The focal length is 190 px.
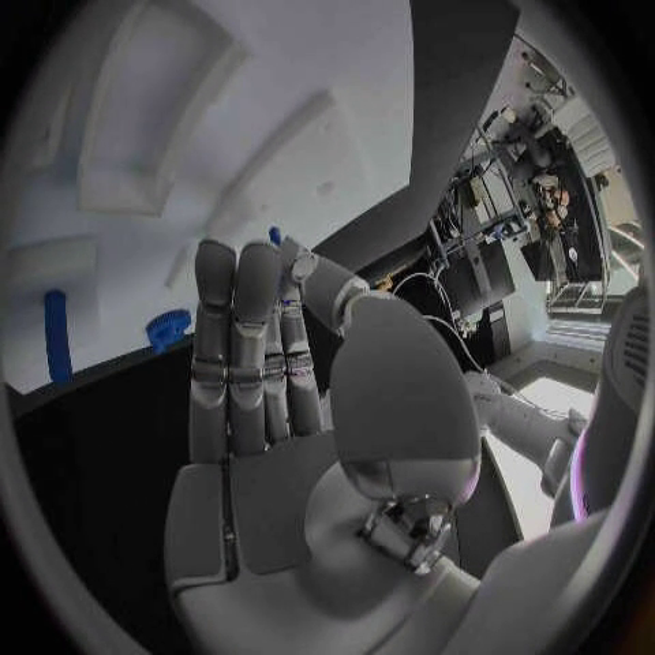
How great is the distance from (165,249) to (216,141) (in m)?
0.08

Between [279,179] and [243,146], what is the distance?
35 millimetres

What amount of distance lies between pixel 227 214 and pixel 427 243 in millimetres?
1382

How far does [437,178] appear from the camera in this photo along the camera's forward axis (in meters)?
0.20

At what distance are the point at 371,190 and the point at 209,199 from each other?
0.15 meters

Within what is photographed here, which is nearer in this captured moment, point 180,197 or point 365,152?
point 180,197

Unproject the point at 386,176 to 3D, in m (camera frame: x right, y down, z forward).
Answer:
(0.065, -0.121, 0.154)

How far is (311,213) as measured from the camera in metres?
0.16

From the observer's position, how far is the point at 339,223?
0.21 m

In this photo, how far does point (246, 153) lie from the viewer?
7.6 cm

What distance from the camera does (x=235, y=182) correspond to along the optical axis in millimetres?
89

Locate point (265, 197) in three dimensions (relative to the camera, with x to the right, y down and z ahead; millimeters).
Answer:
(-40, -73, 113)

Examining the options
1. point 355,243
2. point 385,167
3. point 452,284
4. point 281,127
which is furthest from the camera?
point 452,284

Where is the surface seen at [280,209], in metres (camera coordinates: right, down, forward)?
(-0.034, -0.076, 0.135)

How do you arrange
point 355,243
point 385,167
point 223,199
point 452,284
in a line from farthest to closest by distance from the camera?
point 452,284, point 355,243, point 385,167, point 223,199

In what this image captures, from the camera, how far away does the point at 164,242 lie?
91 millimetres

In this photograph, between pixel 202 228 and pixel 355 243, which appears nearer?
pixel 202 228

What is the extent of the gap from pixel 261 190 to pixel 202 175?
0.04 meters

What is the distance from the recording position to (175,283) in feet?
0.45

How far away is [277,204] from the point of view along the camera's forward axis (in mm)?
126

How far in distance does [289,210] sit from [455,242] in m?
1.16

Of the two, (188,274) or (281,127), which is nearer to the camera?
(281,127)

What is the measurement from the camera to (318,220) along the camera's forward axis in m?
0.18
